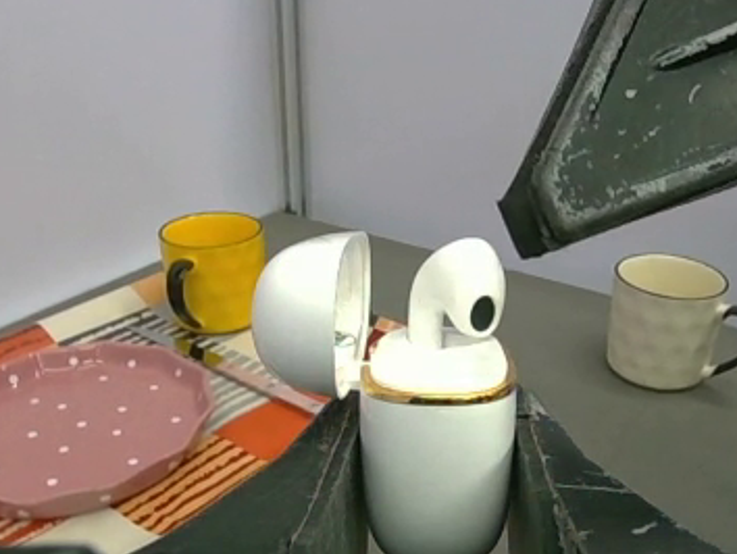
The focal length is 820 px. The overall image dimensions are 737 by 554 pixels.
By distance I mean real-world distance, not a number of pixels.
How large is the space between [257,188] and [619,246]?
45.4cm

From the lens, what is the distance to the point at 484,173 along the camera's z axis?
91.6cm

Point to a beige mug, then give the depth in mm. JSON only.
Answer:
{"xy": [673, 319], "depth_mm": 607}

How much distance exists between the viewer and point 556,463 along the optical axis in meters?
0.104

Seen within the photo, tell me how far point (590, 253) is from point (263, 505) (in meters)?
0.809

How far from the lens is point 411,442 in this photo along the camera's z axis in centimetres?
10.6

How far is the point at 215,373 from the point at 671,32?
0.563 m

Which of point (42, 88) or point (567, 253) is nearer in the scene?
point (42, 88)

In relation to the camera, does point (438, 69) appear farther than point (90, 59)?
Yes

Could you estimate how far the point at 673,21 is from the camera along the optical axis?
5.77 inches

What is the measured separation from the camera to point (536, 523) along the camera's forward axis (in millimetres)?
90

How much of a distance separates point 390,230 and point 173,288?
1.261 ft

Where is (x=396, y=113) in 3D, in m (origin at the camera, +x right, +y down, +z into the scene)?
(0.034, -0.190, 0.959)

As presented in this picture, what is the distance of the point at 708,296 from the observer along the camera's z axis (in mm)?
602

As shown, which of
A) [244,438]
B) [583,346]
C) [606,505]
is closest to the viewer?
[606,505]

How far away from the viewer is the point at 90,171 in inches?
32.73

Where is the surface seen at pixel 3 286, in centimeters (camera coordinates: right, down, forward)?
(-33.8, 0.9, 78.1)

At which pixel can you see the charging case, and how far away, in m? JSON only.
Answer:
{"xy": [438, 467], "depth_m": 0.105}

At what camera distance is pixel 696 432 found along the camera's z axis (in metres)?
0.586
